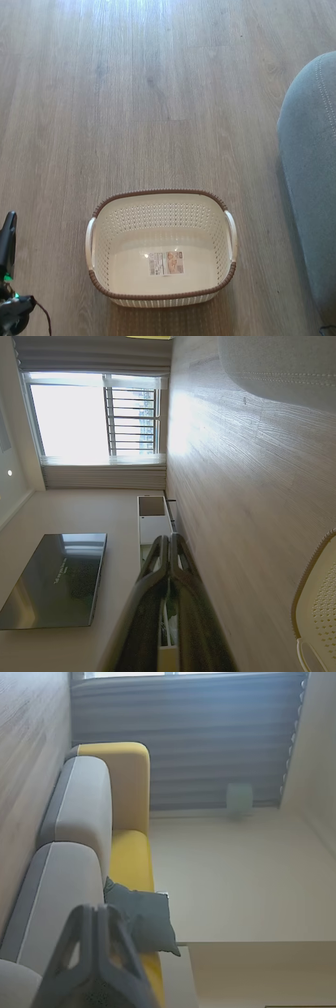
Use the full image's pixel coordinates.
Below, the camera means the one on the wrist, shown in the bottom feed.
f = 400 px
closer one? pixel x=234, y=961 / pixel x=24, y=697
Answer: pixel x=24, y=697
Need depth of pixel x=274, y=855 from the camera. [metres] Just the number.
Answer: 3.28
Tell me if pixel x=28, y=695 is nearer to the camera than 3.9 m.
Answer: yes
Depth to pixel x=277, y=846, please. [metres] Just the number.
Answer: 3.37
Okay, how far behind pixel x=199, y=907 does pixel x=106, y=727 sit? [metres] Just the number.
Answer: 0.77
